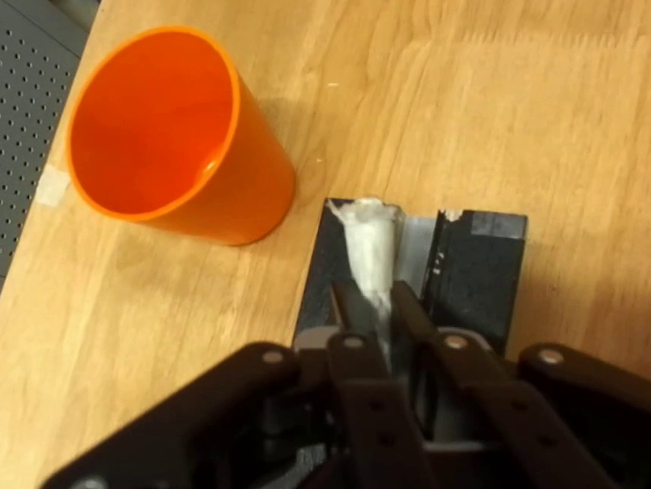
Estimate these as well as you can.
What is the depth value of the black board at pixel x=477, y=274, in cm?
About 17.9 centimetres.
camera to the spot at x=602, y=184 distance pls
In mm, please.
236 millimetres or so.
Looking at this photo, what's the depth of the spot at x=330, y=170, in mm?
Roughly 273 millimetres from the viewpoint.
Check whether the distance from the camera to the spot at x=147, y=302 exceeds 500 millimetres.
no
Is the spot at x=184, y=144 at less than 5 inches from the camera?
no
